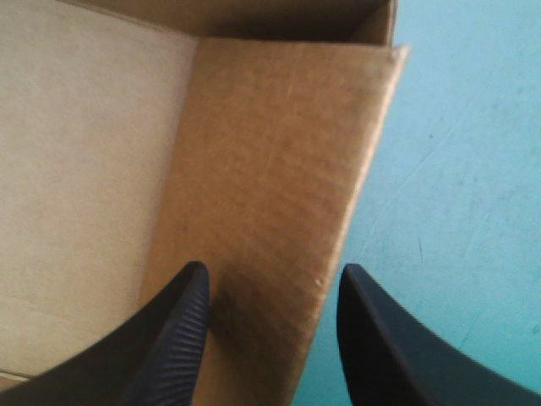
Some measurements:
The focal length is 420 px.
Of the spot at pixel column 226, row 76 and the spot at pixel column 197, row 266, the shallower in depth is the spot at pixel column 197, row 266.
Between the spot at pixel column 268, row 216 and the tray floor at pixel column 84, row 151, the nearer to the camera turns out to be the spot at pixel column 268, row 216.
The spot at pixel column 18, row 129 appears at a camera distance of 18.6 centimeters.
The segment joining the tray floor at pixel column 84, row 151 and the spot at pixel column 229, row 217 has a length of 9.3 centimeters.
The distance from the camera to the spot at pixel column 421, row 187 is 19.9 centimeters.
The z-distance from the camera to the spot at pixel column 229, row 217 is 13.3 centimeters.
The distance from the camera to the spot at pixel column 295, row 293 comes out to 10.0 centimeters.
